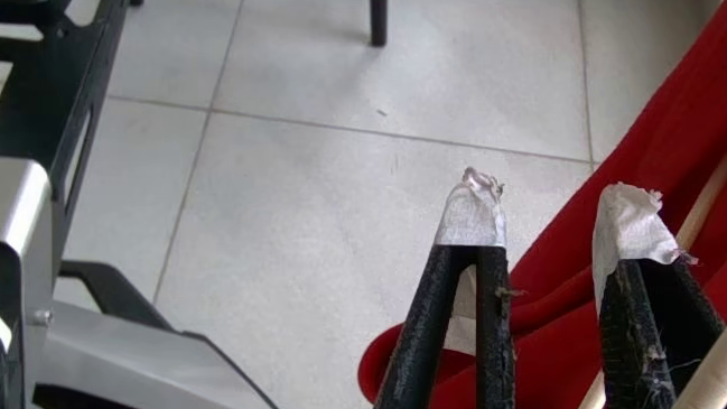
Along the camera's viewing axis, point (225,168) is 114.7 centimetres out.
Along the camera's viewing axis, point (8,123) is 46.2 centimetres out.
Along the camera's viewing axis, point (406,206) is 111.3 centimetres out.
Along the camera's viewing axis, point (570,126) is 122.0 centimetres out.
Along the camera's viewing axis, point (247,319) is 100.3 centimetres out.
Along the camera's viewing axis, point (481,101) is 124.3 centimetres out.
